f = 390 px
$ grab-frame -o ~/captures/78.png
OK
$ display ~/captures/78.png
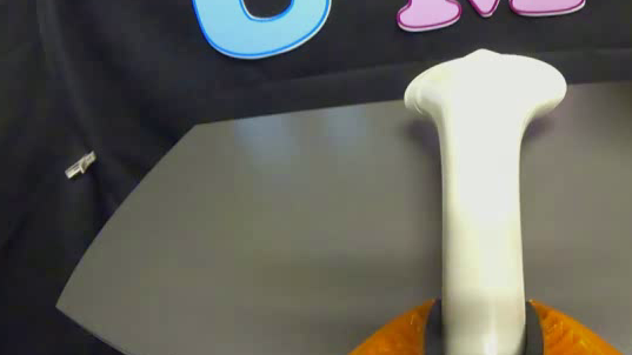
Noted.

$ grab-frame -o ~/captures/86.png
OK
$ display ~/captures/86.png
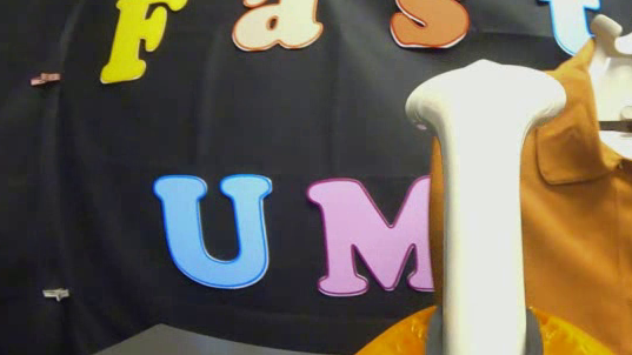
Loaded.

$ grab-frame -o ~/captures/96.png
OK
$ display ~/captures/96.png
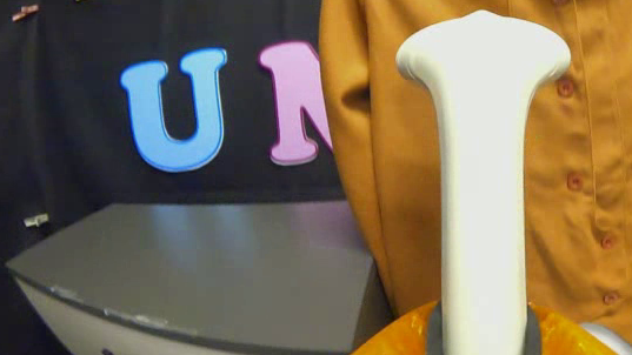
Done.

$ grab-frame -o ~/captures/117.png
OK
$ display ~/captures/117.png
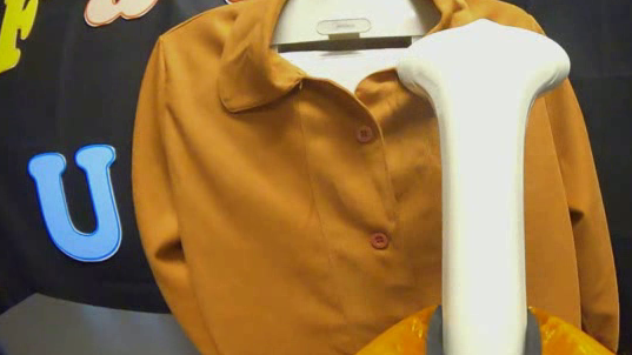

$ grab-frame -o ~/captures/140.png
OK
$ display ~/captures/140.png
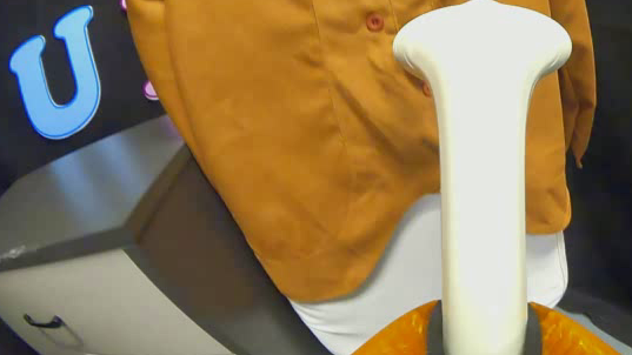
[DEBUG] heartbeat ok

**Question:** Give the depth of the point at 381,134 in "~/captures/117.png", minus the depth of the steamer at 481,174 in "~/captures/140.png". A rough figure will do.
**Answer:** 19 cm

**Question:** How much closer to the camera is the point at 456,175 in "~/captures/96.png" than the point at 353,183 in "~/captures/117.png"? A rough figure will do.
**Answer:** 19 cm

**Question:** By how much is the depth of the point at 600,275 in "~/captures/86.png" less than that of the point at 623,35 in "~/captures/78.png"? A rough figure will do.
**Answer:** 25 cm

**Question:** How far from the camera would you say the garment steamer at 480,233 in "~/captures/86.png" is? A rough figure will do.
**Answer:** ~12 cm

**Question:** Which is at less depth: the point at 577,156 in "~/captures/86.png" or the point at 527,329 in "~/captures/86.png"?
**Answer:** The point at 527,329 in "~/captures/86.png"

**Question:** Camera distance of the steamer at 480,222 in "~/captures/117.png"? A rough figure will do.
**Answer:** ~11 cm

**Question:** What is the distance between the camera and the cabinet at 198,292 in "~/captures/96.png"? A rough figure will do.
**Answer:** ~34 cm

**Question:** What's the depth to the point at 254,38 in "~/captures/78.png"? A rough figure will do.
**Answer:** ~69 cm

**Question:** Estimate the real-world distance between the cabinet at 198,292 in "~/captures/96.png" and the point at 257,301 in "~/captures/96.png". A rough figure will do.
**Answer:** ~7 cm

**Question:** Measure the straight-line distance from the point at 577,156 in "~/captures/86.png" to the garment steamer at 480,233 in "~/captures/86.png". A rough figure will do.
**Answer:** ~23 cm

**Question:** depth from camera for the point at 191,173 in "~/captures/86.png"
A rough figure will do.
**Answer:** ~93 cm

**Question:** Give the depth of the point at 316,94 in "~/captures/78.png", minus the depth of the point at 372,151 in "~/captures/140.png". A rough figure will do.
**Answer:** 39 cm

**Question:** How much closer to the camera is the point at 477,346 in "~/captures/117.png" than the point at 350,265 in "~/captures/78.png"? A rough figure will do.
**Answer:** 12 cm

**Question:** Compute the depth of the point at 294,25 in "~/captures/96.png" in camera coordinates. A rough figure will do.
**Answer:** ~85 cm

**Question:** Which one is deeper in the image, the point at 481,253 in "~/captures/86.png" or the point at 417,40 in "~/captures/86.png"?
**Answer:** The point at 417,40 in "~/captures/86.png"

